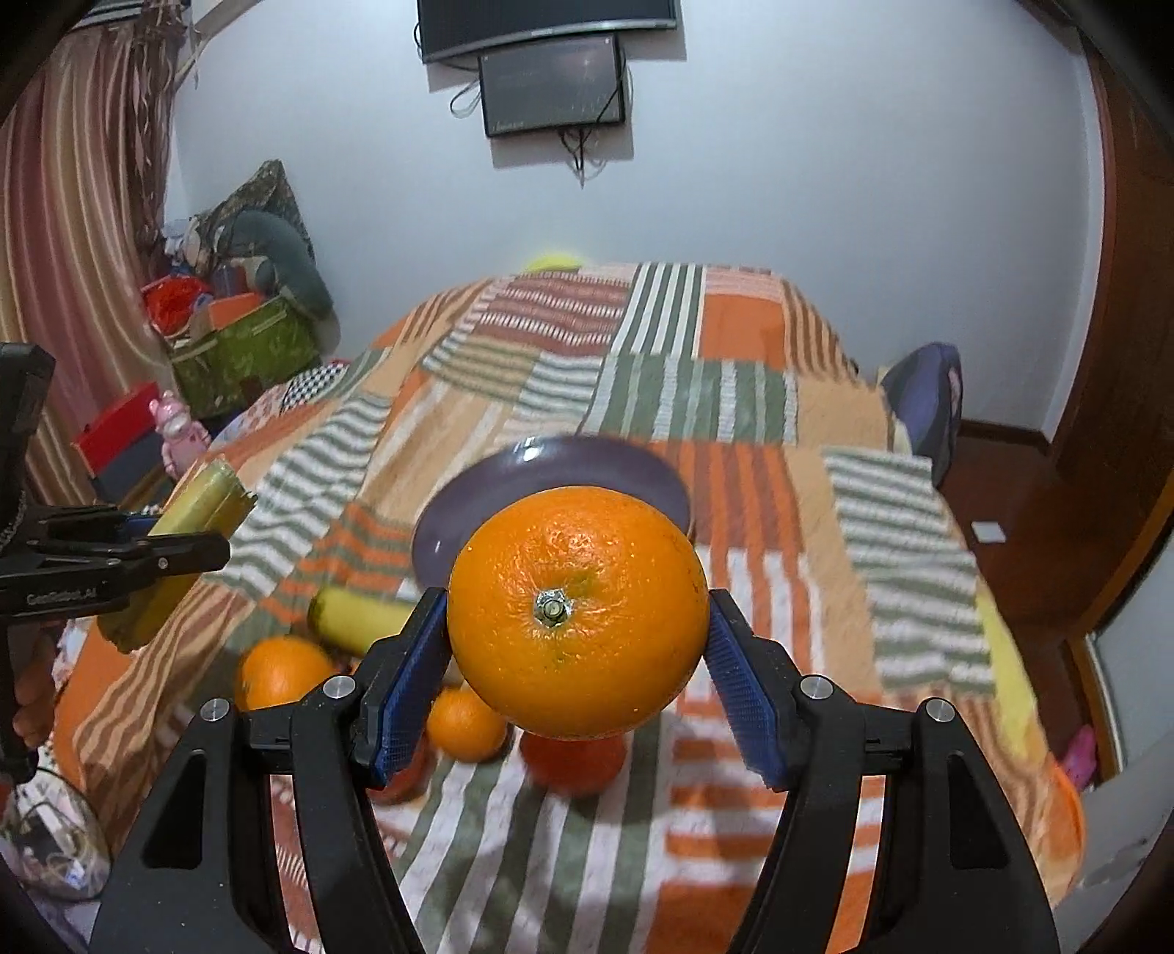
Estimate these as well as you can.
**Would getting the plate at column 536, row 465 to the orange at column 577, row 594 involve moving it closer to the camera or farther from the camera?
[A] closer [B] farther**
A

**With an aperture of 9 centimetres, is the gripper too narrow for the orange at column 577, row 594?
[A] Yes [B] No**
B

